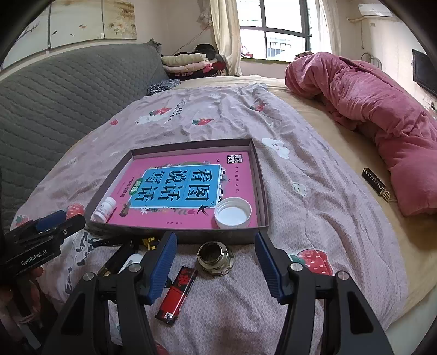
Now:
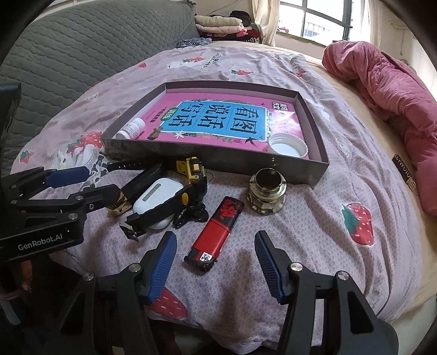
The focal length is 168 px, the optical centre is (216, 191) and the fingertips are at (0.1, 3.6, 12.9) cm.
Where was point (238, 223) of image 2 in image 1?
[193, 287]
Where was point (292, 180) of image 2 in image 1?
[242, 241]
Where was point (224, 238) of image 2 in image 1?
[181, 301]
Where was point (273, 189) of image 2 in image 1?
[214, 260]
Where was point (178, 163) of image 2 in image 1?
[144, 241]
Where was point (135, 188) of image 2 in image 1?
[114, 266]
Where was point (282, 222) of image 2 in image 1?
[229, 282]
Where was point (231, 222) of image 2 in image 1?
[186, 288]
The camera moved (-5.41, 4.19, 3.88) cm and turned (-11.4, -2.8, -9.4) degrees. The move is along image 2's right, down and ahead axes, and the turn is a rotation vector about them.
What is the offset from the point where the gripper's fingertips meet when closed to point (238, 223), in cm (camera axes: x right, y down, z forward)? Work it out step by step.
Same point in image 1: (193, 287)
Lens distortion: too large to triangulate
Depth: about 15.9 cm
Right of the camera = (x - centre x) * depth / focal length = (238 - 216) * 15.9 / 168 = 2.1 cm
Down from the camera = (y - centre y) * depth / focal length = (223 - 191) * 15.9 / 168 = 3.0 cm
From the fingertips = (right, down, depth) - fingertips = (2.1, 3.0, 15.9) - (0.1, 3.6, 12.9) = (2.0, -0.6, 3.0) cm
Between the fingers? no
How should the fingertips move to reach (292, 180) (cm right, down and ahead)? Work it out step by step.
Same point in image 1: (242, 241)
Lens distortion: too large to triangulate
Depth: about 17.5 cm
Right of the camera: about 8.6 cm
Down from the camera: about -1.3 cm
From the fingertips = (right, down, depth) - fingertips = (8.6, -1.3, 17.5) - (0.1, 3.6, 12.9) = (8.5, -4.9, 4.6) cm
Between the fingers? no
